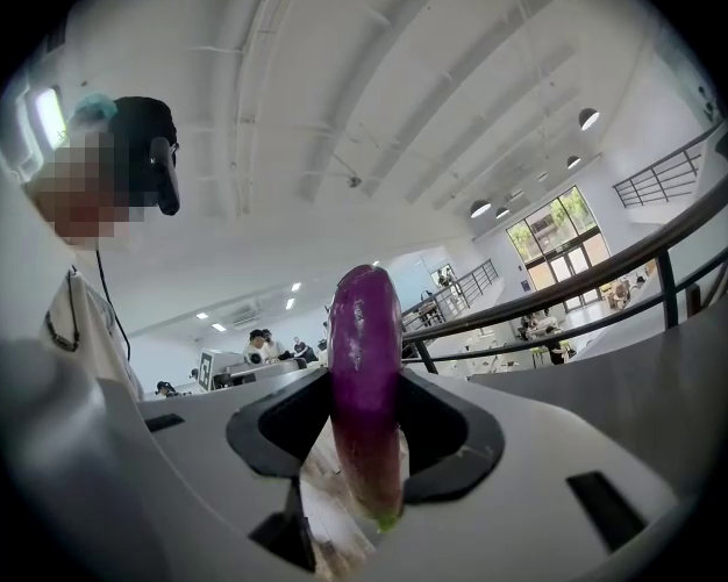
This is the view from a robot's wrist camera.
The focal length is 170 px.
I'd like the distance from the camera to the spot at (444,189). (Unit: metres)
~4.33 meters.
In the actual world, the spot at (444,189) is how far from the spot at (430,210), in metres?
~0.78 meters.
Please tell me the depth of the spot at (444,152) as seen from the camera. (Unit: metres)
~3.07 meters.
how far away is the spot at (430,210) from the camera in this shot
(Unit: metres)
~4.95 meters.
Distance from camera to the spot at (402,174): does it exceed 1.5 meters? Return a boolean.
True
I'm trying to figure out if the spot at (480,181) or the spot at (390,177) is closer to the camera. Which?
The spot at (390,177).
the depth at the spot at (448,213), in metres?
~5.50 meters.
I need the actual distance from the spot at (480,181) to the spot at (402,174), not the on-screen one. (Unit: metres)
~2.95 meters.
